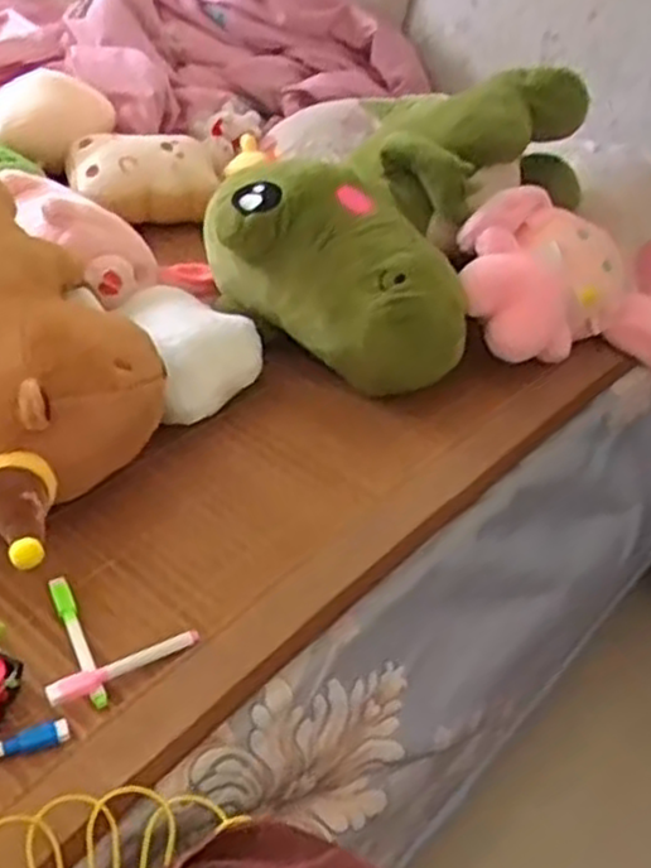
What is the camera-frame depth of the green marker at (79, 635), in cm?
65.5
